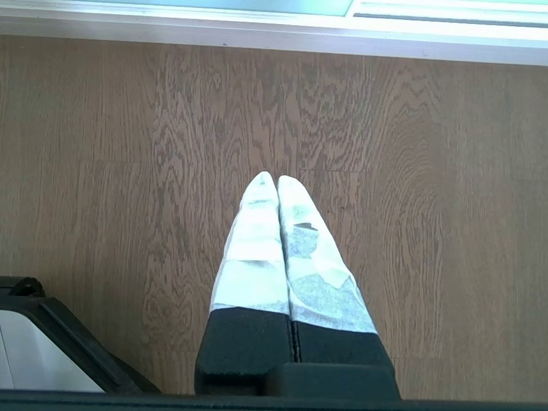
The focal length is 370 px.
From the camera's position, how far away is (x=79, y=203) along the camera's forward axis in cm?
61.5

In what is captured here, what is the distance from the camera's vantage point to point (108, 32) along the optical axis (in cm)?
62.8

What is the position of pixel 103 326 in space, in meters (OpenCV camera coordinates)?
(-0.292, 0.207, 0.603)

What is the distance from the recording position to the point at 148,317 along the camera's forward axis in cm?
61.3

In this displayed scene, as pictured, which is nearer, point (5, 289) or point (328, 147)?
point (5, 289)

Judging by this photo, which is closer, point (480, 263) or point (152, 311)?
point (152, 311)

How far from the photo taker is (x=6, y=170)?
1.980ft

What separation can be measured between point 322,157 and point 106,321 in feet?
1.56

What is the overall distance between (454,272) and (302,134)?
366 millimetres

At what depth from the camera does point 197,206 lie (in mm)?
639

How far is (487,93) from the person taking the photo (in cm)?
72.0

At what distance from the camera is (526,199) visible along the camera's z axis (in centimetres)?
71.5

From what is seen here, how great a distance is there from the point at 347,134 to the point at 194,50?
1.043 ft

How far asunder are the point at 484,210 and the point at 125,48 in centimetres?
71.9

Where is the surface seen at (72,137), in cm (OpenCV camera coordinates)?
(-36.0, -12.1, 62.3)

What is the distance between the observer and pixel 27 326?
40.0 cm

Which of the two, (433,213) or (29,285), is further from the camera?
(433,213)

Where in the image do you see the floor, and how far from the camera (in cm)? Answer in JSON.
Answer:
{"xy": [44, 143], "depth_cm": 61.6}
